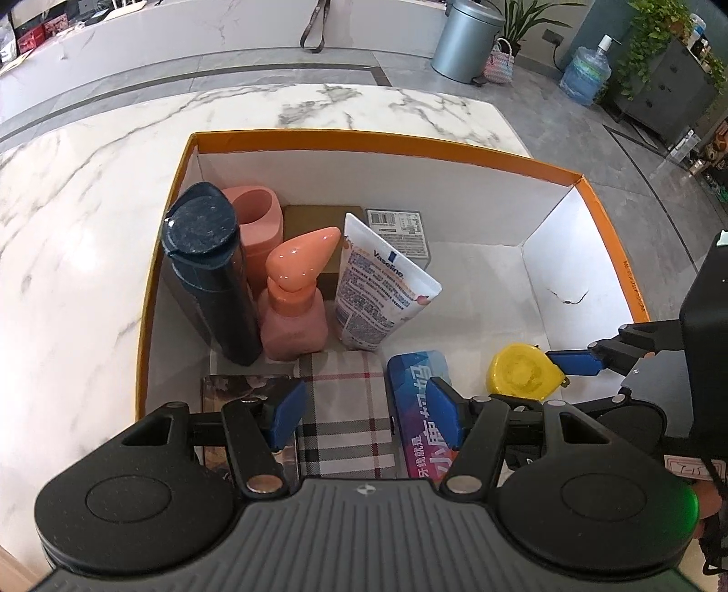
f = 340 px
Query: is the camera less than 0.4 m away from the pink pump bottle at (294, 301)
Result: Yes.
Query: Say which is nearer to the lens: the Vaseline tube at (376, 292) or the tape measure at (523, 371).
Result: The Vaseline tube.
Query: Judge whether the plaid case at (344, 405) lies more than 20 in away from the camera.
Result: No.
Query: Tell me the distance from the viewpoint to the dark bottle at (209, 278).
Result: About 116 mm.
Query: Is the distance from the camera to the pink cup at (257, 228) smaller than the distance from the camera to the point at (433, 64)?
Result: Yes.
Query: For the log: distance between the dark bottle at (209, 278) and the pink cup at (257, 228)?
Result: About 85 mm.
